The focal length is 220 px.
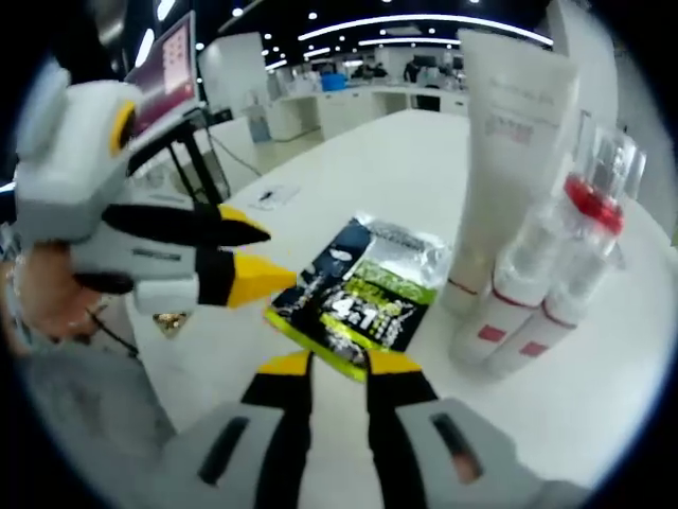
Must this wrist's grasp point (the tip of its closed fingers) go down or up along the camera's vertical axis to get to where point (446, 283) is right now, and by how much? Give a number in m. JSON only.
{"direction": "up", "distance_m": 0.032}

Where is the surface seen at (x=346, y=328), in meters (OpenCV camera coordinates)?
(0.006, 0.058, 0.164)

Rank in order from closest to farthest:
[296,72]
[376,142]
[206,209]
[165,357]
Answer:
[206,209] → [165,357] → [376,142] → [296,72]

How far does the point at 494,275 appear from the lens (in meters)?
0.08

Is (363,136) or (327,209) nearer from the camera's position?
(327,209)

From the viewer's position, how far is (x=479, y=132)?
0.250 feet

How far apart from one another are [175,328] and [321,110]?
3.01 meters

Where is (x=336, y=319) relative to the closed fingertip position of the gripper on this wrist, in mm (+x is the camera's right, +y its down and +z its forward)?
(-14, -3, 42)

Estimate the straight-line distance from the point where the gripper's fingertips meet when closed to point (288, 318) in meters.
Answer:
0.07

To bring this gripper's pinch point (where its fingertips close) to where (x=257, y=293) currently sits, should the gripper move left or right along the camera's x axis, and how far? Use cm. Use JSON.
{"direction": "left", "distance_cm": 5.7}

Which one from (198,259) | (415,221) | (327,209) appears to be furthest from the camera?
(327,209)

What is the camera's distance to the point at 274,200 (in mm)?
324

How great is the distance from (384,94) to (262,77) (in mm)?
2570

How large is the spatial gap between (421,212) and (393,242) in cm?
7.1

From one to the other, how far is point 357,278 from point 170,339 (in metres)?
0.21

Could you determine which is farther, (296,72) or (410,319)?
(296,72)

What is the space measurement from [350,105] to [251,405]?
9.235ft

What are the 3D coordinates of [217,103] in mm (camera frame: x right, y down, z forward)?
(-2182, -2678, 2850)

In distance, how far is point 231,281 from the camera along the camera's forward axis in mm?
100

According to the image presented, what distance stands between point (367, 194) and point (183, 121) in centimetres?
34.9

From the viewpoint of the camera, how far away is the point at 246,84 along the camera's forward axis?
2.91m

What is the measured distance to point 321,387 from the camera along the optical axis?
13.4 centimetres

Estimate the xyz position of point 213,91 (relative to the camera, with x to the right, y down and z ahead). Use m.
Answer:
(-2.241, -2.865, 2.674)

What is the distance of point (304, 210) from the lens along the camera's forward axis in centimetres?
29.3

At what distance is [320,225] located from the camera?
0.26m

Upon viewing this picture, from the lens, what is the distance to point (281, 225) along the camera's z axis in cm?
27.6

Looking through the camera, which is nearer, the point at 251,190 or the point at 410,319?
the point at 410,319
